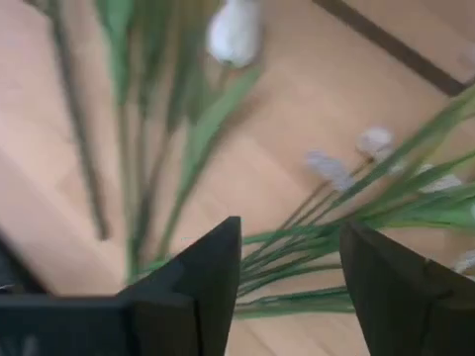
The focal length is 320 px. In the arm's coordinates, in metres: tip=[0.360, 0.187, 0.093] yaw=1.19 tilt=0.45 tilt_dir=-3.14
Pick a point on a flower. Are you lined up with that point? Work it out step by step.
Flower: at (235, 31)
Where the gripper would land: (303, 213)
Error right in the image: about -0.040 m
Error up in the image: about 0.112 m
Image right, in the arm's axes = (cos(yaw), sin(yaw)) = (cos(1.19), sin(1.19)) = (0.372, 0.928)
Image up, in the arm's axes = (-sin(yaw), cos(yaw)) = (-0.928, 0.372)
Move = error right * image right + error up * image up = -0.040 * (0.372, 0.928) + 0.112 * (-0.928, 0.372) = (-0.119, 0.005) m
Goal = tip + move = (0.360, 0.187) + (-0.119, 0.005) = (0.241, 0.192) m
Distance to move = sqrt((-0.119)^2 + 0.005^2) = 0.119 m
Lined up (within 0.02 m)? 0.119 >= 0.02, so no
